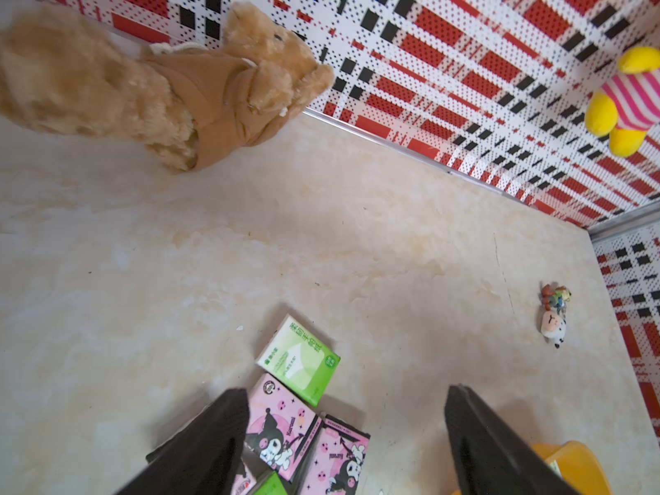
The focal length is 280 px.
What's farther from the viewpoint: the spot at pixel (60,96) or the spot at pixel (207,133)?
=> The spot at pixel (207,133)
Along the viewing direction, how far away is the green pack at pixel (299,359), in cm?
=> 28.5 centimeters
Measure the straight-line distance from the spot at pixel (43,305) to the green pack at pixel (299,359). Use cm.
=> 22.5 centimeters
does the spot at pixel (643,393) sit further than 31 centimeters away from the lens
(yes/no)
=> Yes
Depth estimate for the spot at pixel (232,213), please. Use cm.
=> 34.2 centimeters
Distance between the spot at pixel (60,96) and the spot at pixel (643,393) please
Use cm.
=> 104.0 centimeters
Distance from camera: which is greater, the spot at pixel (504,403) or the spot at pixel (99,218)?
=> The spot at pixel (504,403)
